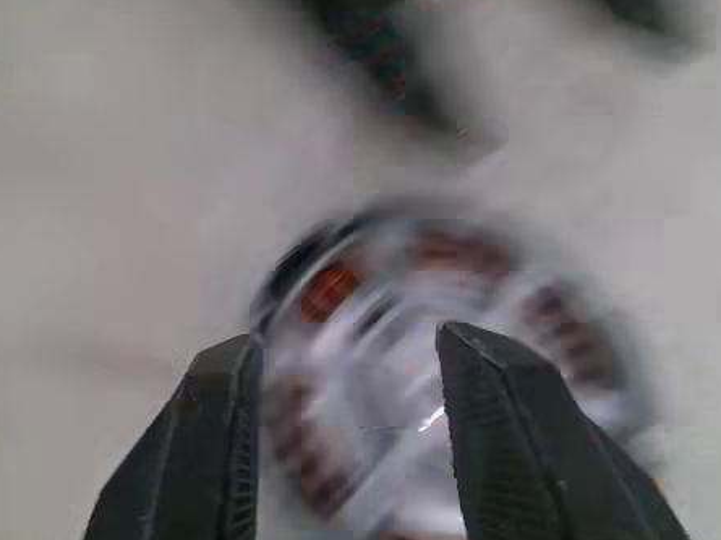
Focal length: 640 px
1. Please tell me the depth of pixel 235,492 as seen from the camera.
Roughly 6.5 centimeters.
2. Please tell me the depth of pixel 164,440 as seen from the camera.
Roughly 6.7 centimeters.
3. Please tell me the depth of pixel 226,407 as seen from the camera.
Roughly 7.2 centimeters.
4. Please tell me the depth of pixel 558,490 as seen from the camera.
Roughly 6.1 centimeters.
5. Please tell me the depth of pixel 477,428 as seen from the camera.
Roughly 8.2 centimeters.
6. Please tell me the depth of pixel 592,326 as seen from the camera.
Roughly 15.3 centimeters.
